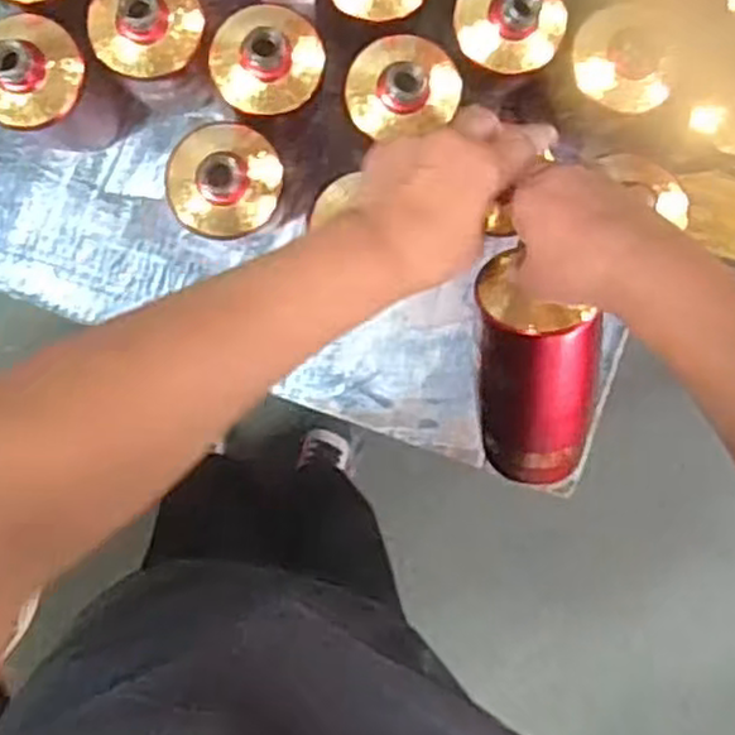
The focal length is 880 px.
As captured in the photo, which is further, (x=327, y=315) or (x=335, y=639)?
(x=335, y=639)

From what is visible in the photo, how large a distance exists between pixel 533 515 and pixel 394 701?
3.116 ft

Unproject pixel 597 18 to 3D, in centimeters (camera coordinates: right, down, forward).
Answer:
(16.1, -24.3, 58.7)

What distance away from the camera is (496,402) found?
0.622 metres

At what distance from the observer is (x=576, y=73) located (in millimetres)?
588

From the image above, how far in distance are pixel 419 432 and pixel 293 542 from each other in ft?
1.762

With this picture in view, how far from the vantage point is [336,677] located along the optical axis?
0.512 m

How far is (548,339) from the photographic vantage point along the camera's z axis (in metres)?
0.571

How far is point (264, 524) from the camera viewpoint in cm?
125.4

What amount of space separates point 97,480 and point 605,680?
4.343 feet

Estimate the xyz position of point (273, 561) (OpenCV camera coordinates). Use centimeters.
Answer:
(-12.8, 24.8, 123.7)

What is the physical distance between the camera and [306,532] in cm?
125.9

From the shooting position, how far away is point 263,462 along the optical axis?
1272mm

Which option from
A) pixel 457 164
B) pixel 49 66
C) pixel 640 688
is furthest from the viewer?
pixel 640 688

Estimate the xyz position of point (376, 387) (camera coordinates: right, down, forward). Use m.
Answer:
(0.006, 0.013, 0.756)

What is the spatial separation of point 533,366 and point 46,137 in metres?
0.403

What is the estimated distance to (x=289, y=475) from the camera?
50.20 inches

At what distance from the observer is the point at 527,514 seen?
4.714 feet

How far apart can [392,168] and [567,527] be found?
1.090 metres

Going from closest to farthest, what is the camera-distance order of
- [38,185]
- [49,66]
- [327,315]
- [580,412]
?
1. [327,315]
2. [49,66]
3. [580,412]
4. [38,185]

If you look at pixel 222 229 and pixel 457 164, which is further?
pixel 222 229

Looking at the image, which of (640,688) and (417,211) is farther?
(640,688)

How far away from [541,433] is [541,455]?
0.68 inches
